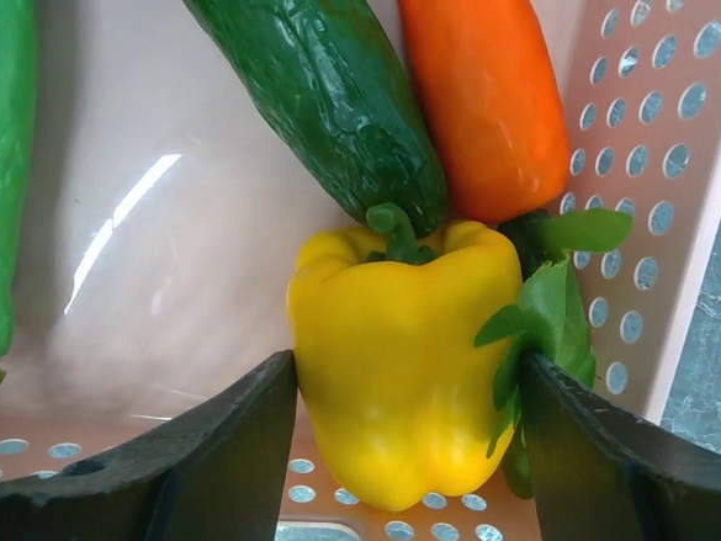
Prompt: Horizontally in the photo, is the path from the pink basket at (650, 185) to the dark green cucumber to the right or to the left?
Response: Left.

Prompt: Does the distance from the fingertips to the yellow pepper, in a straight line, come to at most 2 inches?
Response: Yes.

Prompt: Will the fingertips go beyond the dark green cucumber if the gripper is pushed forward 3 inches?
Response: Yes.

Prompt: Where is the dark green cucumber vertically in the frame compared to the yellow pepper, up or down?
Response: Up.

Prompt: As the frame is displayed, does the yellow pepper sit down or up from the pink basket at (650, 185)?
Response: Down.

